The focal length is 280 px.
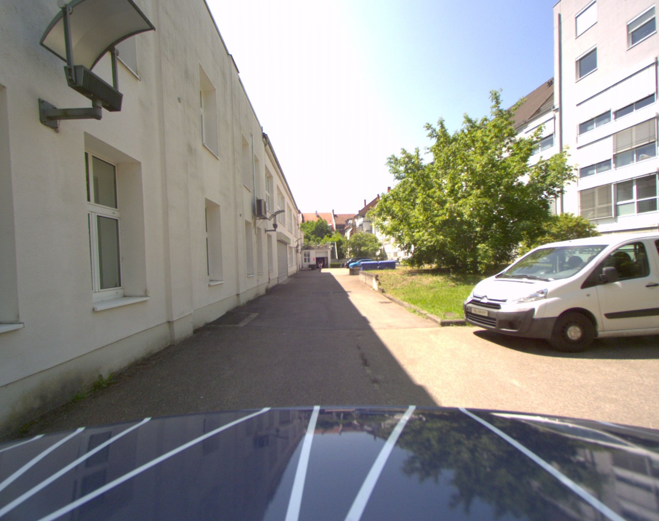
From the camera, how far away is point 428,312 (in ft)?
24.2

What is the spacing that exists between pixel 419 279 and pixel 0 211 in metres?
12.4

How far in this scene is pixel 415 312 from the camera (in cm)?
800

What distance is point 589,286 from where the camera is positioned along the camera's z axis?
4598 mm

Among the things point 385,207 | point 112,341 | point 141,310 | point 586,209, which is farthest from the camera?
point 586,209

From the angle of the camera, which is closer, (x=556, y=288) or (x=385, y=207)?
(x=556, y=288)

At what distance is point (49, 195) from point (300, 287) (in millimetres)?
15186

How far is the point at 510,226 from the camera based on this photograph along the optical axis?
12483 mm

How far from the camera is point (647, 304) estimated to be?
15.3 feet

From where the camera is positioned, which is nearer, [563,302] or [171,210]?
[563,302]

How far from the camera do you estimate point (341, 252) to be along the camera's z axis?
66.6m

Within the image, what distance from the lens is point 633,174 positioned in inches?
703

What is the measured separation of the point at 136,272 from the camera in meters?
4.52

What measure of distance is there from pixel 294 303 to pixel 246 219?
13.1ft

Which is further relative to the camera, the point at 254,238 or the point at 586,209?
the point at 586,209

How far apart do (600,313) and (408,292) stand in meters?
6.20

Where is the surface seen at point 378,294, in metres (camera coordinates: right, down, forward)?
(2.03, 1.46, 12.25)

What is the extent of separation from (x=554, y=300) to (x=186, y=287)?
6617 millimetres

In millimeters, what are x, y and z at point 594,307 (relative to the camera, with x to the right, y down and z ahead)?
(4036, 723, 4512)

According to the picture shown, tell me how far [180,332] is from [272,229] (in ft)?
42.8

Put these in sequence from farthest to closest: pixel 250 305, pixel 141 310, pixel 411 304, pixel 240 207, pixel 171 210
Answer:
pixel 250 305 → pixel 240 207 → pixel 411 304 → pixel 171 210 → pixel 141 310

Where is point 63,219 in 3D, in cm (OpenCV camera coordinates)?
(-310, -47, 314)

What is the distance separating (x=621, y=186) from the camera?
1899cm
